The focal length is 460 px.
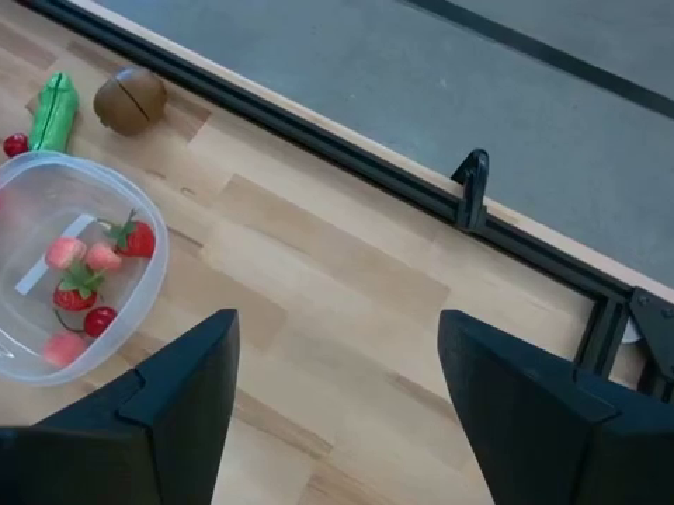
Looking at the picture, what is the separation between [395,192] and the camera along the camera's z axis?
0.423m

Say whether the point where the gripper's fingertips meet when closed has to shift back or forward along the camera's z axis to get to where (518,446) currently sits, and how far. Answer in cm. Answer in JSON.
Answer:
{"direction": "back", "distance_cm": 3.2}

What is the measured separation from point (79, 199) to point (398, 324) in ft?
0.994

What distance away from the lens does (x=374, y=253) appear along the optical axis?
407 mm

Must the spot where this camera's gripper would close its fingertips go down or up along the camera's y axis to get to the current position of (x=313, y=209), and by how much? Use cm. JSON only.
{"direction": "up", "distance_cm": 5.8}

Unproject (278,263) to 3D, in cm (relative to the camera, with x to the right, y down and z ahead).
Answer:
(-5.1, 0.9, 39.8)

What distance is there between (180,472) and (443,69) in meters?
1.579

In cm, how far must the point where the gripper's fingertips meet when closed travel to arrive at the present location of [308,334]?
27.8

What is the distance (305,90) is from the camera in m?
1.396

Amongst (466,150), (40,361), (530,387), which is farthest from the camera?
(466,150)

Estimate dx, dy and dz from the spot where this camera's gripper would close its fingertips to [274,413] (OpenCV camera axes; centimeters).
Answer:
(-5.4, 10.9, 25.1)

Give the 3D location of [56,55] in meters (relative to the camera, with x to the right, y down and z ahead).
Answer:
(-0.285, -0.201, 0.444)

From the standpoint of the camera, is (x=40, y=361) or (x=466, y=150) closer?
(x=40, y=361)

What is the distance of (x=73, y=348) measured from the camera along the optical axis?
338 mm

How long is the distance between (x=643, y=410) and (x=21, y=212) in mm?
454

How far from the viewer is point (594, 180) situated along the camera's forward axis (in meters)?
1.387

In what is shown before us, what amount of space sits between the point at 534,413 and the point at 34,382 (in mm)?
349

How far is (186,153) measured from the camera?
0.422 metres

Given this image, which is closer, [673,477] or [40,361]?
[673,477]

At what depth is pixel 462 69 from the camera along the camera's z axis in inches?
58.32

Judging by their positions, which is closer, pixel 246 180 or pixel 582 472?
pixel 582 472

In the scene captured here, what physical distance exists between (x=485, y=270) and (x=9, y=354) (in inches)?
15.93

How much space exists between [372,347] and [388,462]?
0.089m

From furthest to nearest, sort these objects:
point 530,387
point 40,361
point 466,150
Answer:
point 466,150 > point 40,361 > point 530,387

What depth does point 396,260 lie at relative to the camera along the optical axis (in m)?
0.407

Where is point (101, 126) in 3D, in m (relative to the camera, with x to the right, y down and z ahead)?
(-0.227, -0.121, 0.424)

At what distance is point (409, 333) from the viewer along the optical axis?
38.9 cm
